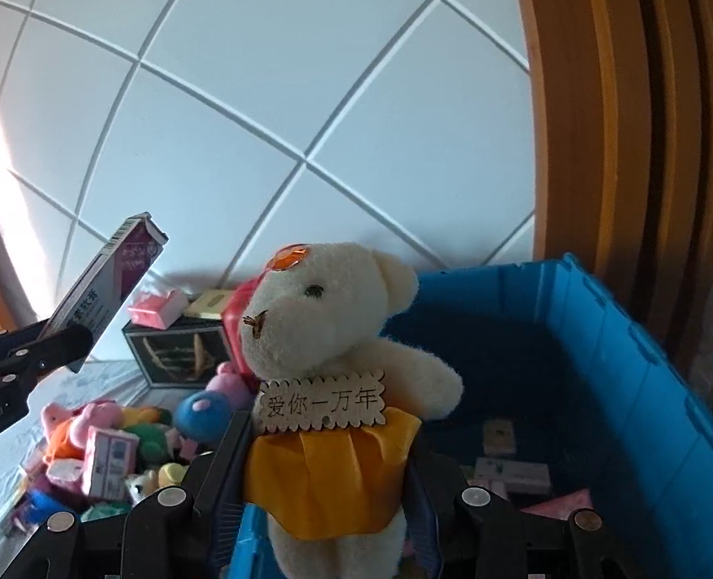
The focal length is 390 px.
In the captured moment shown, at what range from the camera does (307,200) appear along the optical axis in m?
0.76

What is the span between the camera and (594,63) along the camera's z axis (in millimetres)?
489

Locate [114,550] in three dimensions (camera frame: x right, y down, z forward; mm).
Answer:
(-49, 53, 54)

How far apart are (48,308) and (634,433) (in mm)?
1390

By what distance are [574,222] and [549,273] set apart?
0.18m

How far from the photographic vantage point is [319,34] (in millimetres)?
605

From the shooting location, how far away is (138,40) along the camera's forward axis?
23.32 inches

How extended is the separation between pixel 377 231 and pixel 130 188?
559 mm

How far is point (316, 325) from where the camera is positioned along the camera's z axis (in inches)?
4.07

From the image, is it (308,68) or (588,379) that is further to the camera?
(308,68)

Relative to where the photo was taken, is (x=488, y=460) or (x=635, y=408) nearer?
(x=635, y=408)

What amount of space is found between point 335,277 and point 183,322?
29.06 inches

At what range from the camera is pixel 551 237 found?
648 mm

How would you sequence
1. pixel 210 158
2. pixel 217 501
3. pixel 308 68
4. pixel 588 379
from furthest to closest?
1. pixel 210 158
2. pixel 308 68
3. pixel 588 379
4. pixel 217 501

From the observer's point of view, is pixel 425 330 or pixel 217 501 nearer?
pixel 217 501

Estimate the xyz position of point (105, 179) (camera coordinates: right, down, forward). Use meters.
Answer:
(-0.569, -0.269, 0.739)

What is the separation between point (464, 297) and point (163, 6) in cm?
79.8

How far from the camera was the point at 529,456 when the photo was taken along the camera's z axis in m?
0.55

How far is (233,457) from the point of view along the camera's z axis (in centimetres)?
8.7

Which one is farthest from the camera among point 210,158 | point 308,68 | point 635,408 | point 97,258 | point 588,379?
point 210,158

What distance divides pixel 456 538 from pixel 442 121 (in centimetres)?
72.6

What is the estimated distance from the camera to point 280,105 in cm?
67.2

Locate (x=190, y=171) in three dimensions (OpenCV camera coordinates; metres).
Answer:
(-0.340, -0.253, 0.736)
